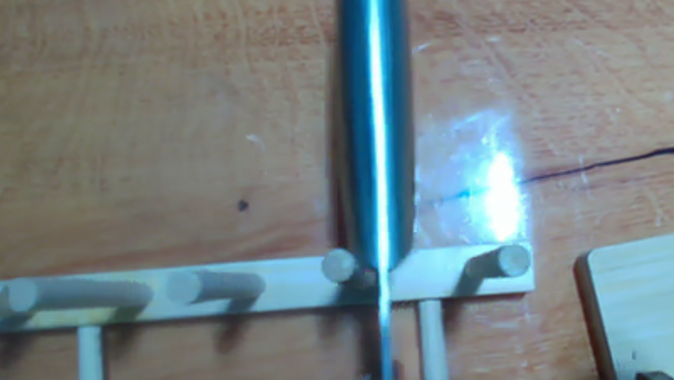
Depth reading at pixel (172, 42)?
32.6 cm.
depth of pixel (619, 342)
27.3 cm.
Range to pixel (138, 177)?
31.8 cm.
the depth at pixel (315, 116)?
31.6 cm.
Not the pixel distance, the real one: how far is pixel (315, 116) from pixel (12, 59)?
13.0 cm.
